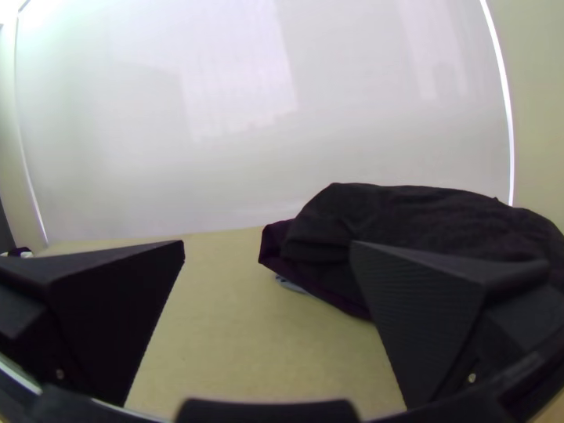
In this image, the depth of pixel (131, 283) is roughly 3 inches.
The camera's distance to pixel (413, 125) is greater than its distance to pixel (228, 252) by 4 inches.
In camera coordinates, pixel (85, 49) has a depth of 24 inches.
